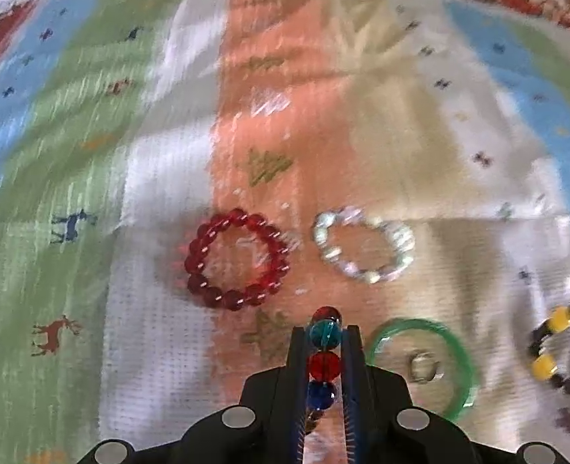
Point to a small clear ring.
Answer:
(421, 366)

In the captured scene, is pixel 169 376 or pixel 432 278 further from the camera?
pixel 432 278

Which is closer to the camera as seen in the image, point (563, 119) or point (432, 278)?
point (432, 278)

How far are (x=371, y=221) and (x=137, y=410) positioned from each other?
20.2 cm

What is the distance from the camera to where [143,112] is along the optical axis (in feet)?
1.11

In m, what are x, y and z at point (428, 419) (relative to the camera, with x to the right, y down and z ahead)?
(0.029, 0.038, 0.074)

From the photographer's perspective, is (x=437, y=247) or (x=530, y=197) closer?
(x=437, y=247)

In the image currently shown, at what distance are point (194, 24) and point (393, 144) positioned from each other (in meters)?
0.27

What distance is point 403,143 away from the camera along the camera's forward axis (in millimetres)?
340

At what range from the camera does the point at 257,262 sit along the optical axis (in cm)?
27.0

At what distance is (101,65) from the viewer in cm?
37.2

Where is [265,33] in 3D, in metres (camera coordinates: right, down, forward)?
(-0.025, -0.219, 0.415)

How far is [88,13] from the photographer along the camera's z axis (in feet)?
1.41

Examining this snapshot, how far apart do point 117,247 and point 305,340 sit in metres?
0.19

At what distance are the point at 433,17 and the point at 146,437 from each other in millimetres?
579

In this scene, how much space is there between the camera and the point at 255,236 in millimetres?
280

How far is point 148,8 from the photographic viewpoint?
434 mm

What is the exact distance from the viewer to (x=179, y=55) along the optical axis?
15.22 inches
